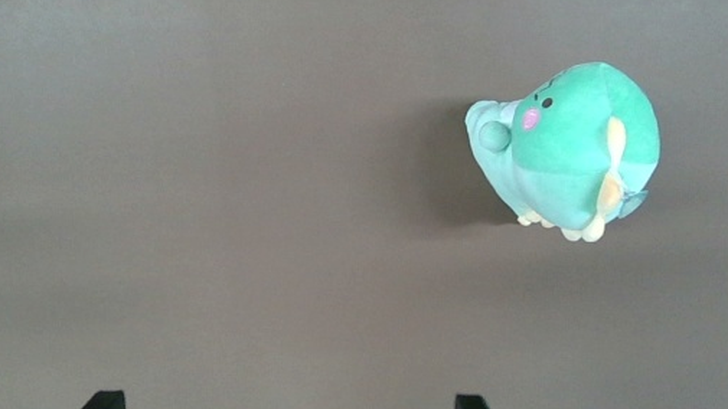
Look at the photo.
**offset fingertips→the plush at (x=567, y=153), gripper frame, all three axes
(in centimetres)**
18.1 centimetres right, 6.9 centimetres up and 24.2 centimetres forward.

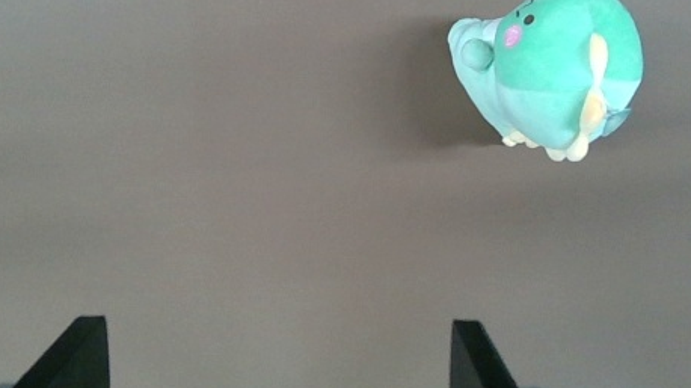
**offset fingertips→the plush at (x=549, y=73), gripper frame, all three axes
(in centimetres)**
17.2 centimetres right, 6.5 centimetres up and 25.3 centimetres forward.

